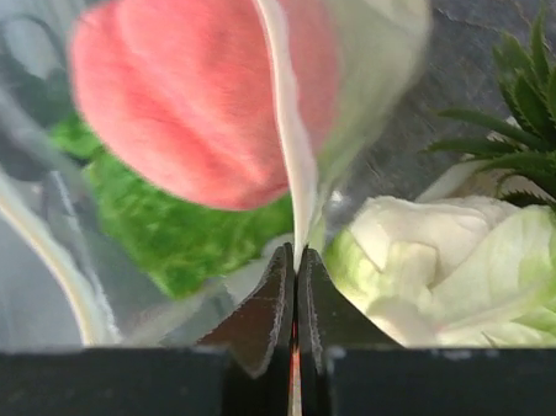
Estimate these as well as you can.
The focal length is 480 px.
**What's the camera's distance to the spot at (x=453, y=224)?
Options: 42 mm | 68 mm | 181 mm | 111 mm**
181 mm

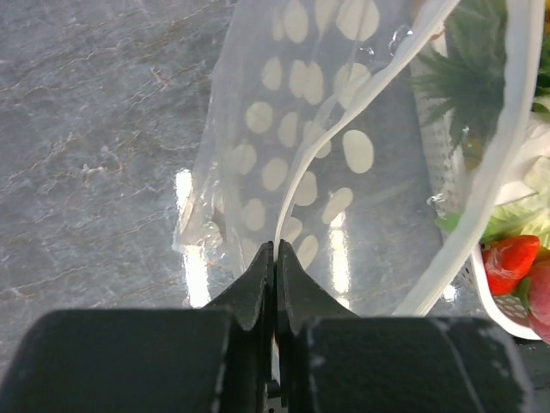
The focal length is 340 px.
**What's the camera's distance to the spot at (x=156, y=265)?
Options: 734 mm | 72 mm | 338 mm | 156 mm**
338 mm

